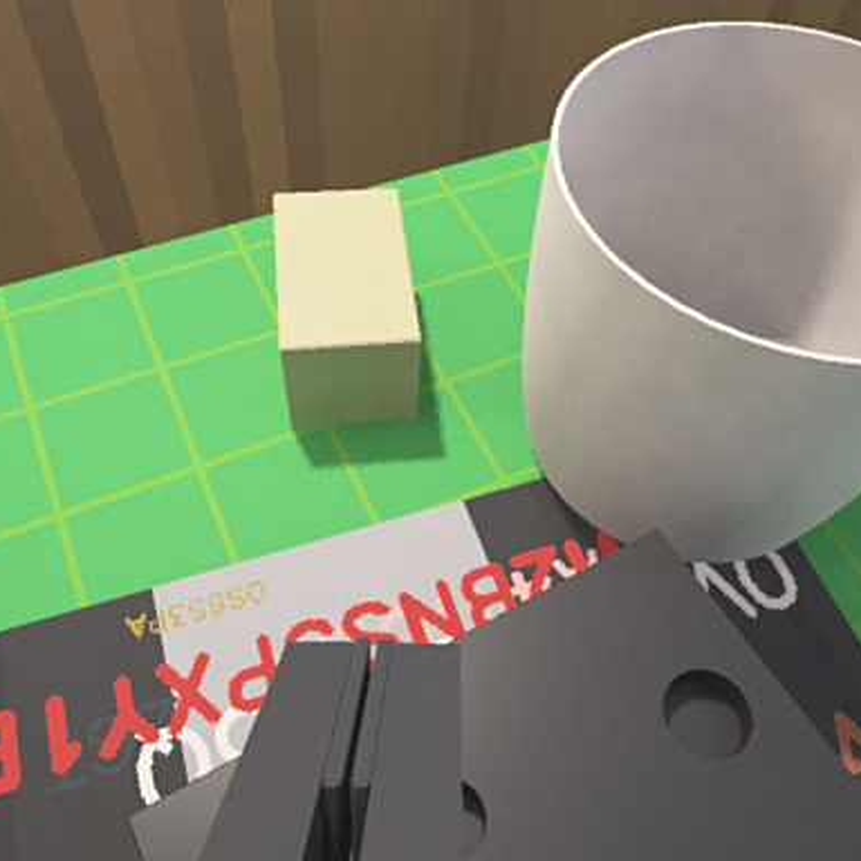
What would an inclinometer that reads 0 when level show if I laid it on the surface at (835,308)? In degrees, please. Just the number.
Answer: 83
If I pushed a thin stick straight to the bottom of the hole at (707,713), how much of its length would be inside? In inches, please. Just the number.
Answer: 0.3
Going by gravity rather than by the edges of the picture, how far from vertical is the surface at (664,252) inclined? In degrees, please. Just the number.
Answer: 7
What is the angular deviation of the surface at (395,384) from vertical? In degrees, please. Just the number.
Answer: 0
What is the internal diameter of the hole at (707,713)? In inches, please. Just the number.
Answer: 0.8
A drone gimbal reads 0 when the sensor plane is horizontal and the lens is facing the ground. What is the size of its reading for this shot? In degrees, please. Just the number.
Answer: 34
